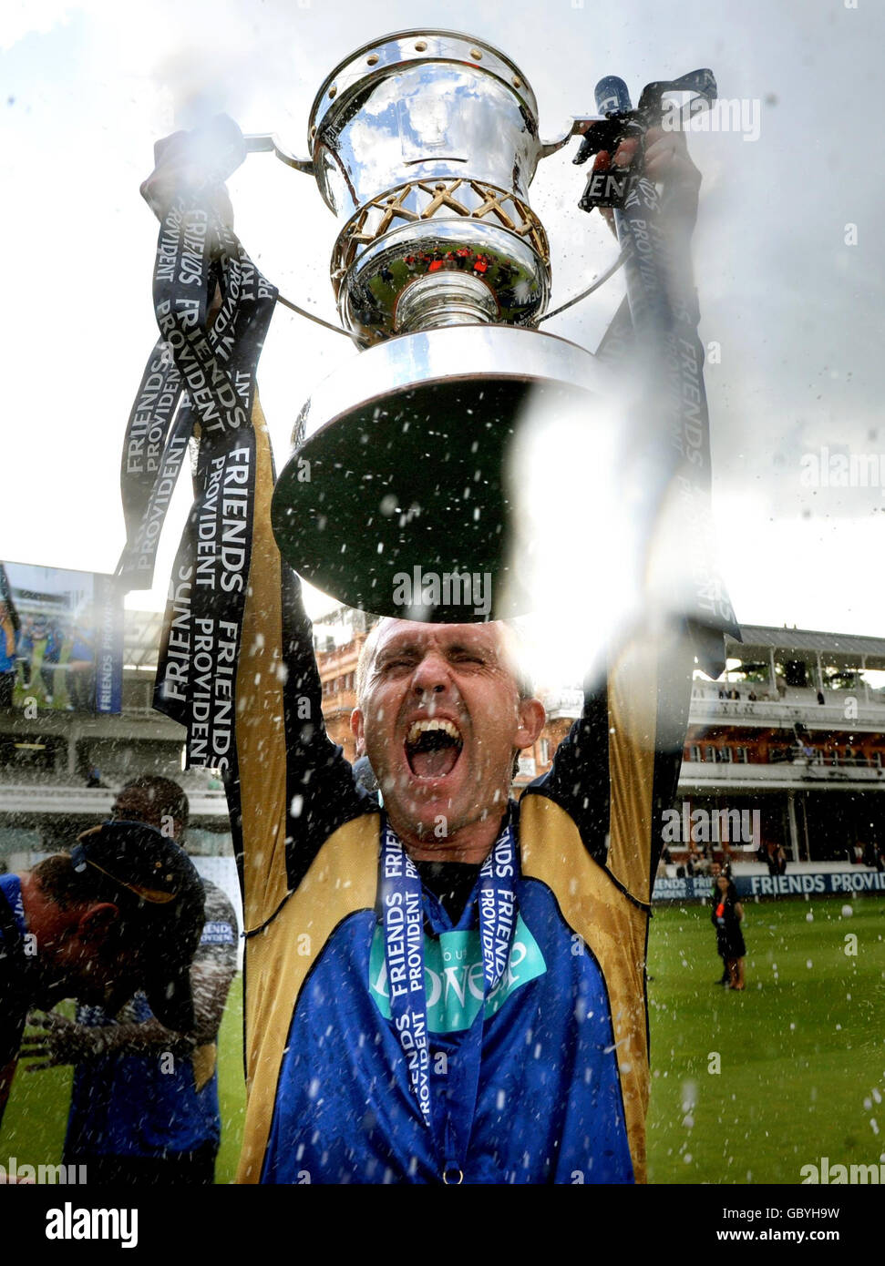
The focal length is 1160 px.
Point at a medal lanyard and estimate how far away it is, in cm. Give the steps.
Location: (412, 967)
Edge pixels: (445, 1180), (508, 823)
Size in the image = √((508 − 445)² + (1180 − 823)²) = 363 px
True size ≈ 36.3 cm
Distance from the camera = focal length × true size / size in the image = 1160 × 36.3 / 363 = 116.0 cm
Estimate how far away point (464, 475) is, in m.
0.993
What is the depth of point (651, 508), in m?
1.011
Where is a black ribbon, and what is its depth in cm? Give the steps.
Location: (215, 464)
Edge pixels: (195, 763), (200, 197)
Size in the image = √((200 − 195)² + (763 − 197)²) = 566 px
True size ≈ 56.6 cm
Distance from the camera = focal length × true size / size in the image = 1160 × 56.6 / 566 = 116.0 cm
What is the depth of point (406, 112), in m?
1.089
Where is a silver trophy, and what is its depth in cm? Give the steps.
Location: (425, 324)
Edge pixels: (404, 613), (439, 31)
Size in the image = √((439 − 404)² + (613 − 31)²) = 583 px
True size ≈ 51.5 cm
Distance from the camera = focal length × true size / size in the image = 1160 × 51.5 / 583 = 102.5 cm
